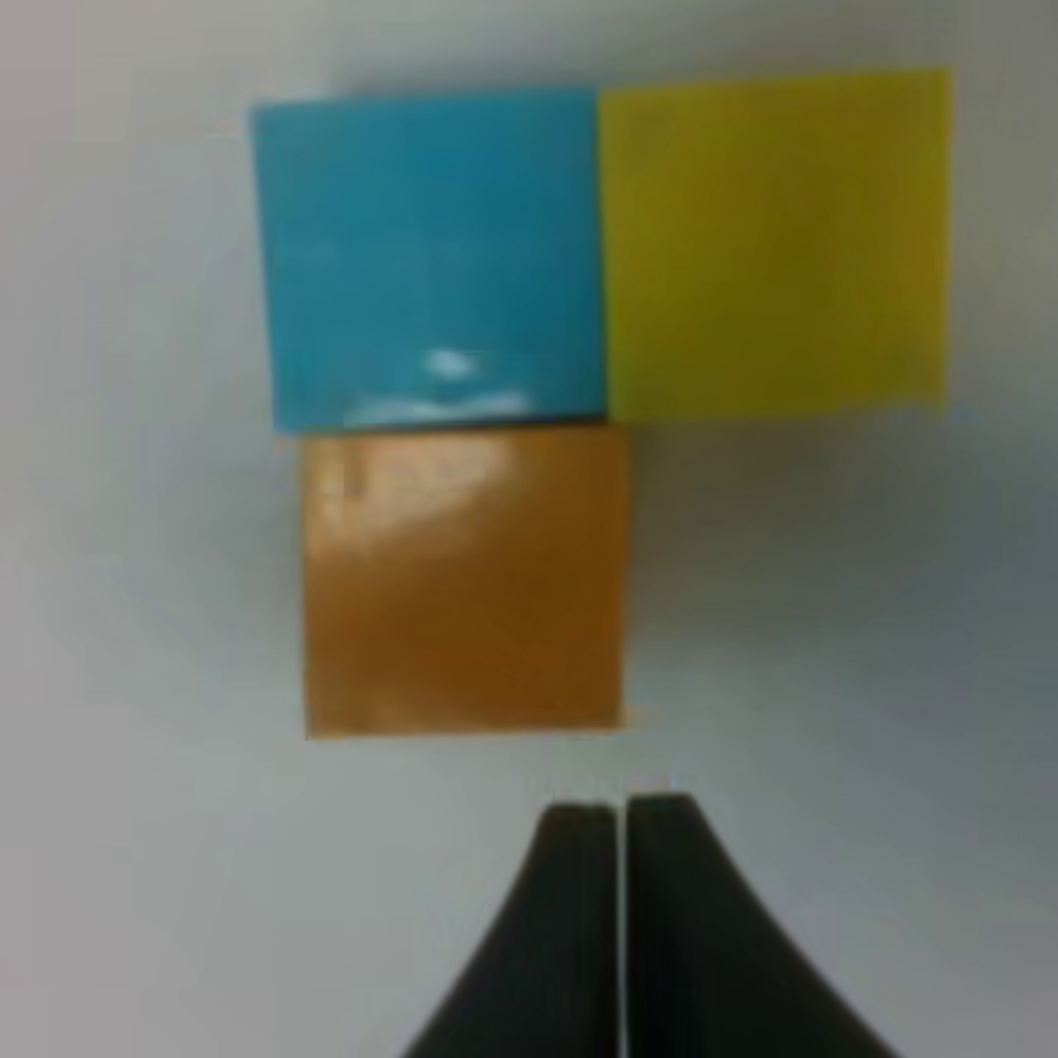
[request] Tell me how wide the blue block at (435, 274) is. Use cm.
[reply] 3.9 centimetres
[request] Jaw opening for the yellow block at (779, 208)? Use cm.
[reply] 3.9 centimetres
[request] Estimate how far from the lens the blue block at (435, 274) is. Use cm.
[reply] 15.9 centimetres
